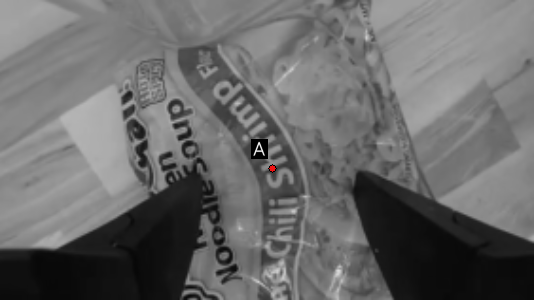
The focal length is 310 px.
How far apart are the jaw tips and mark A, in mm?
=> 10 millimetres
